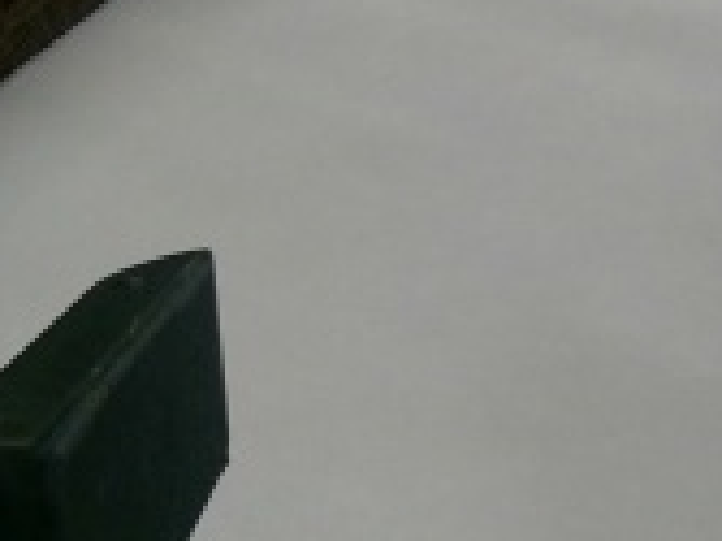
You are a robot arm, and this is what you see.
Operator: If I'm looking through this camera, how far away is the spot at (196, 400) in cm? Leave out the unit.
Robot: 9.6
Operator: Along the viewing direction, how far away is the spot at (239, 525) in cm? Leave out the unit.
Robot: 22.4
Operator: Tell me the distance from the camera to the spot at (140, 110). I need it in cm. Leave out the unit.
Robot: 33.6
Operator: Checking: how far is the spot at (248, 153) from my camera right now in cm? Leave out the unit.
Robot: 30.0
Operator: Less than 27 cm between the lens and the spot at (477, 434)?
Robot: Yes.
